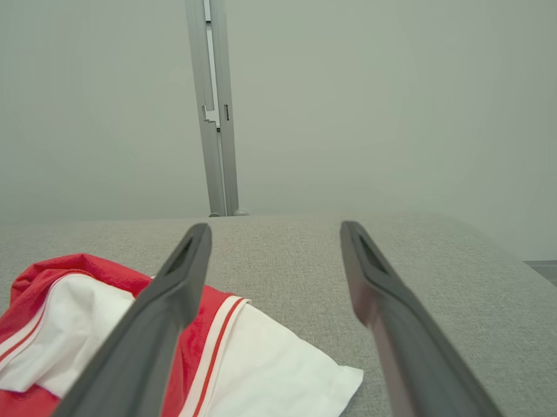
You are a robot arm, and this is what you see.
I'd like the distance from the camera to pixel (422, 374).
=> 6.4 cm
Checking: how far is pixel (510, 153) from my camera right now?
=> 78.4 cm
Say how far pixel (529, 273) is from pixel (510, 153).
=> 51.0 cm
What is the depth value of pixel (529, 273)?
=> 39.7 cm
Can you tell me whether pixel (327, 410) or pixel (404, 129) is closer to the camera?
=> Pixel (327, 410)
Check if pixel (38, 364) is closer to camera than pixel (437, 286).
=> Yes
